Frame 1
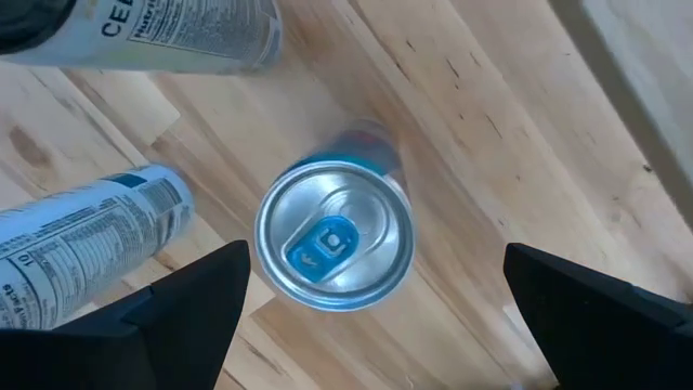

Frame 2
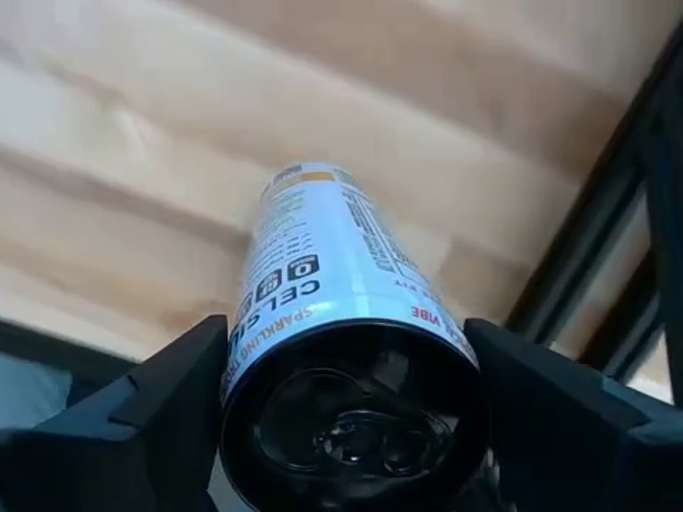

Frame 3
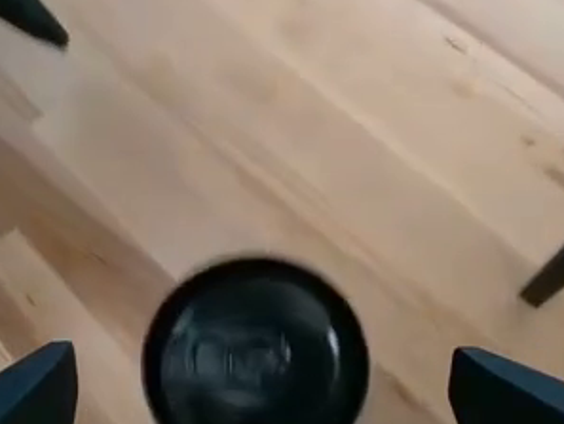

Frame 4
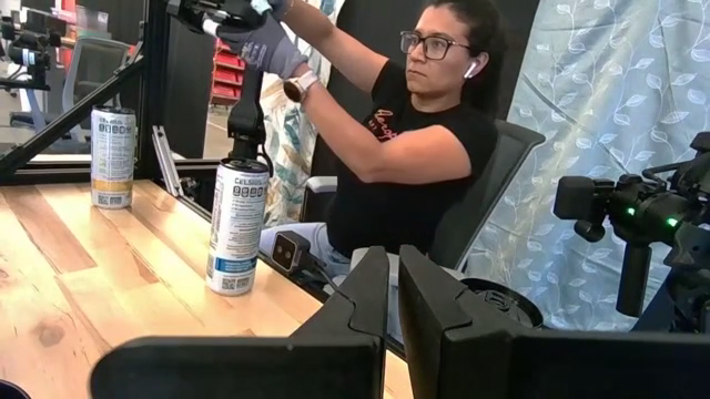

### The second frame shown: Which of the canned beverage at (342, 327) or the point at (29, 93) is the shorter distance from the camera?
The nearer one is the canned beverage at (342, 327).

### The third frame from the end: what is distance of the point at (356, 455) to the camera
Approximately 8.8 centimeters.

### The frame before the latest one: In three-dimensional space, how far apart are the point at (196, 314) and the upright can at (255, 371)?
It's about 2.0 centimeters.

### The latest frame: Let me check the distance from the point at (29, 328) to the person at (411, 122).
They're about 64.3 centimeters apart.

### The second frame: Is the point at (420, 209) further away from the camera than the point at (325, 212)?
yes

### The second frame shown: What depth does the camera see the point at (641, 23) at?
Looks like 22.7 centimeters.

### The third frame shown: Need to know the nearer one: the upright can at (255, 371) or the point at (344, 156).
The upright can at (255, 371), I think.

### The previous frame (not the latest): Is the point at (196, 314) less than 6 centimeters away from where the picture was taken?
no

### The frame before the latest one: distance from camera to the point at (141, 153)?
About 35.1 centimeters.

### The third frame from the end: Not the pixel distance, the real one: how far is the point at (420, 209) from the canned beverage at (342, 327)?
~17.8 centimeters

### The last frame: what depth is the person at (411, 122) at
73.6 centimeters, roughly.

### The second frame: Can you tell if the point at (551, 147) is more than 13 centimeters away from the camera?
yes

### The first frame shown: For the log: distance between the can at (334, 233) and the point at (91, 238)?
approx 13.2 centimeters

